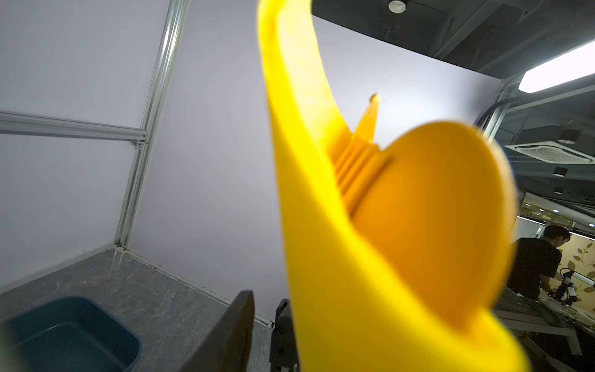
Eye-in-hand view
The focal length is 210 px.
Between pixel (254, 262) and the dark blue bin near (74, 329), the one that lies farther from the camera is pixel (254, 262).
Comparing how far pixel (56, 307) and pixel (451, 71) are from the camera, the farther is pixel (451, 71).
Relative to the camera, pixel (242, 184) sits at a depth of 72.5 cm.
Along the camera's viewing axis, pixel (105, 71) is 56.7 cm out.
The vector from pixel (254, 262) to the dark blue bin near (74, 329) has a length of 44.6 cm.
